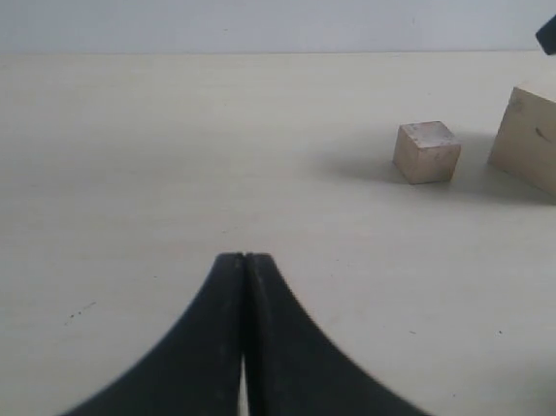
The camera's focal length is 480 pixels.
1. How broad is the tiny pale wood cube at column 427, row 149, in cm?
about 5.7 centimeters
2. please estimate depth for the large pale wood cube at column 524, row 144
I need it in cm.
about 41.6 centimeters
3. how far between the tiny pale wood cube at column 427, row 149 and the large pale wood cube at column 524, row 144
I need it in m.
about 0.087 meters
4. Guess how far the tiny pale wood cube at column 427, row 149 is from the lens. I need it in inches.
about 16.1 inches
